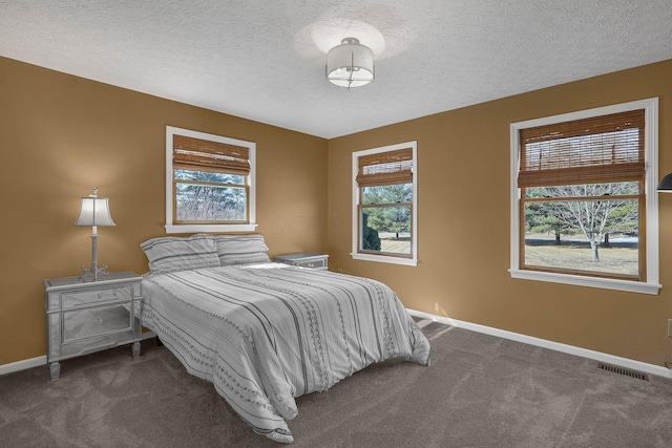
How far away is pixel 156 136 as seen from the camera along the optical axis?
3584 millimetres

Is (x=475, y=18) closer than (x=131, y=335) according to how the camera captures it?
Yes

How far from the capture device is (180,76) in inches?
121

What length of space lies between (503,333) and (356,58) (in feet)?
10.1

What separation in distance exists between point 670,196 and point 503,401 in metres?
2.13

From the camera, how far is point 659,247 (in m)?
2.77

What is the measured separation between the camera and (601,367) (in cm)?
287

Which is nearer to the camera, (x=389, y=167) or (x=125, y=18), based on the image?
(x=125, y=18)

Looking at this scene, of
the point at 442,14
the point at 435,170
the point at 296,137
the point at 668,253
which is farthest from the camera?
the point at 296,137

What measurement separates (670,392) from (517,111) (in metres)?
2.66

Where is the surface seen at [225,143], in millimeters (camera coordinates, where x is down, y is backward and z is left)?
(-983, -4125, 1347)

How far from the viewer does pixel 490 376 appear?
2.70m

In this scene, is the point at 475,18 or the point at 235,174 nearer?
the point at 475,18

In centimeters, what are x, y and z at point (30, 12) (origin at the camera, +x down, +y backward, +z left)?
(-134, -215, 193)

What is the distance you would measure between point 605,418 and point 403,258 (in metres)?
2.61

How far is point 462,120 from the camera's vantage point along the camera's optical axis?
12.8 feet

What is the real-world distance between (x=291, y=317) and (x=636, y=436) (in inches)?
84.3

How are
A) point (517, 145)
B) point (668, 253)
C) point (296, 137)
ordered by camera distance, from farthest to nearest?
point (296, 137)
point (517, 145)
point (668, 253)

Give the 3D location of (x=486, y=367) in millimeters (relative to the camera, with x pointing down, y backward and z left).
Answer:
(1210, -2854, -1267)

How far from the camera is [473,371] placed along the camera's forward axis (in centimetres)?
277

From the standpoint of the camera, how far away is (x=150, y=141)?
3.54 m

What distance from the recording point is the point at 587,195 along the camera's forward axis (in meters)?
3.17

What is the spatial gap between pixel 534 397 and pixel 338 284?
1.60 metres
